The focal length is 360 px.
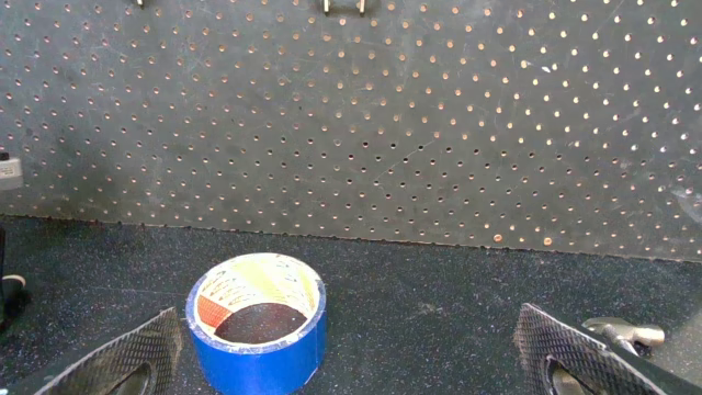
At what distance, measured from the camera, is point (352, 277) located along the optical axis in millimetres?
333

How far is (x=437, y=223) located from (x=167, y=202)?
281 millimetres

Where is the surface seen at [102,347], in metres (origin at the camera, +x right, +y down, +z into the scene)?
(-0.050, 0.030, 0.072)

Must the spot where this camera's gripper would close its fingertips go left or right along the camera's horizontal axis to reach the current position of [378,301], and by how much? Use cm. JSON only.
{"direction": "right", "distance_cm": 2.5}

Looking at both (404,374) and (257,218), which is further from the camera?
(257,218)

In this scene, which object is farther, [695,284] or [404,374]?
[695,284]

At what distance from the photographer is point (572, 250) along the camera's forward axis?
37.2 cm

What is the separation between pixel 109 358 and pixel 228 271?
0.667 ft

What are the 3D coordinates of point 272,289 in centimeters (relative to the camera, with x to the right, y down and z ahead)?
(-6.2, 7.2, 29.2)

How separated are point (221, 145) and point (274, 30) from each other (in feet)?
0.39

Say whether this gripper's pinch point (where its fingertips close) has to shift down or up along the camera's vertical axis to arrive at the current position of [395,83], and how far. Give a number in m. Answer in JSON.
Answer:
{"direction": "up", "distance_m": 0.132}

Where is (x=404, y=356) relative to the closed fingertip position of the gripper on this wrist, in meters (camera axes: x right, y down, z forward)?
(0.040, 0.083, 0.163)

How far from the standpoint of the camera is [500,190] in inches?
13.72

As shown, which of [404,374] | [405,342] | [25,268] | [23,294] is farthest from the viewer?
[25,268]

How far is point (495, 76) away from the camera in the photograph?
30.6cm

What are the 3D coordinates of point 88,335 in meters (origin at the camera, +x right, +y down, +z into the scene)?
(-0.195, 0.101, 0.267)

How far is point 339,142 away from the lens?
33.7 cm

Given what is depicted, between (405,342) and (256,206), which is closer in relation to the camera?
(405,342)

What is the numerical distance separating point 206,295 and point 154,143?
179 millimetres

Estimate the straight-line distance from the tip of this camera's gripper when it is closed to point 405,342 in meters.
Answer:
0.19

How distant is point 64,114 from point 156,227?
0.14m

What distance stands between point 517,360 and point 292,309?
175 mm

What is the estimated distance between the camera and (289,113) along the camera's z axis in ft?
1.08

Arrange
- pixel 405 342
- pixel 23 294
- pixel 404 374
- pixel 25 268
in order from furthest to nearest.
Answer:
pixel 25 268 → pixel 23 294 → pixel 405 342 → pixel 404 374

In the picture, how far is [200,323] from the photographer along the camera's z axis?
22.3 centimetres

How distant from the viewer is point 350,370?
9.88 inches

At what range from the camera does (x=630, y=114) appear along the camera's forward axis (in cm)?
31.4
